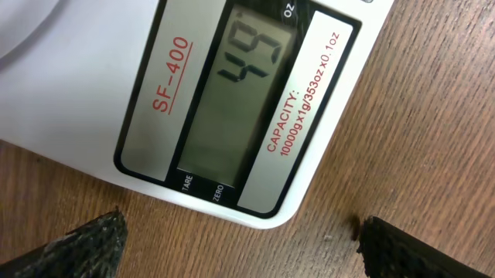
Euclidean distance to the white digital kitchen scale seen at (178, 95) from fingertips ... 55 mm.
